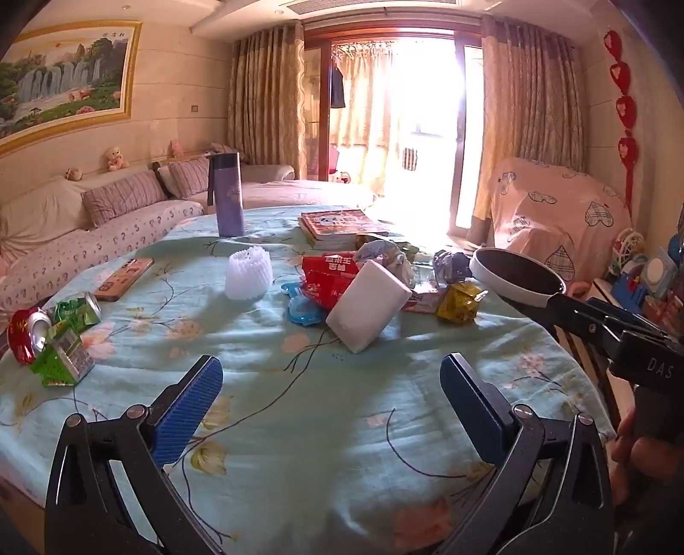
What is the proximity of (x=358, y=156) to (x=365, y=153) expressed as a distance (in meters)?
0.120

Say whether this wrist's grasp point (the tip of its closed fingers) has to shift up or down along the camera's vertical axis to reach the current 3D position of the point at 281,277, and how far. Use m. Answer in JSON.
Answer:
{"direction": "up", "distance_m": 0.039}

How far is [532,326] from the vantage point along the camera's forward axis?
0.267 meters

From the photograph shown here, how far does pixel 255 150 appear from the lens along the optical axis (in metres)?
2.660

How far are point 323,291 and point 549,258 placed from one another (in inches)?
52.41

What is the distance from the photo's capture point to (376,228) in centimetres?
61.8

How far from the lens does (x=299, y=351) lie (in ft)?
0.915

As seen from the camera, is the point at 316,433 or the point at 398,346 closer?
the point at 316,433

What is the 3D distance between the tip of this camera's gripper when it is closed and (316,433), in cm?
10.3

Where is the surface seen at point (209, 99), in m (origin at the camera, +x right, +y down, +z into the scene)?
(-1.361, -2.063, 2.252)

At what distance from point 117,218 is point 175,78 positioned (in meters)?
1.649

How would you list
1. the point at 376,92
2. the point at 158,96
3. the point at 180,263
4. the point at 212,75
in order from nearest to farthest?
the point at 180,263
the point at 158,96
the point at 212,75
the point at 376,92

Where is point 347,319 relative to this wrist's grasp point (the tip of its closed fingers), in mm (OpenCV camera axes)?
(18, 5, 133)

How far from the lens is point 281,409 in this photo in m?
0.207

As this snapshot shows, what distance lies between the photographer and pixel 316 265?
0.990 ft

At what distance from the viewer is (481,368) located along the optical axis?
9.26 inches

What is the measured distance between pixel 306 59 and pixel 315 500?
327.9 centimetres

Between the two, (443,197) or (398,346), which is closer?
(398,346)

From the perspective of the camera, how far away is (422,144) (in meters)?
3.167

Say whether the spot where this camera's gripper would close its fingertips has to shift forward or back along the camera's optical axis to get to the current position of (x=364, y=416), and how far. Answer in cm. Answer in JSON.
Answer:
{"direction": "forward", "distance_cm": 7.0}

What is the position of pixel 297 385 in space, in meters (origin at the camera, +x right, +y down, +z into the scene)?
(-0.030, 0.100, 0.235)

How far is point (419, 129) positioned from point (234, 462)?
3914mm

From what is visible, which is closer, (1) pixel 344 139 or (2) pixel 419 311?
(2) pixel 419 311

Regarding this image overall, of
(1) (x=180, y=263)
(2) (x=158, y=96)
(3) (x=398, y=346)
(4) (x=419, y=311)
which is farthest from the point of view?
(2) (x=158, y=96)

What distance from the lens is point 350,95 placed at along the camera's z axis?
126.76 inches

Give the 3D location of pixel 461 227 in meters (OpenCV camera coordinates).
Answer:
(1.245, -0.502, 2.243)

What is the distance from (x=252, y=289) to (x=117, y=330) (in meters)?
0.231
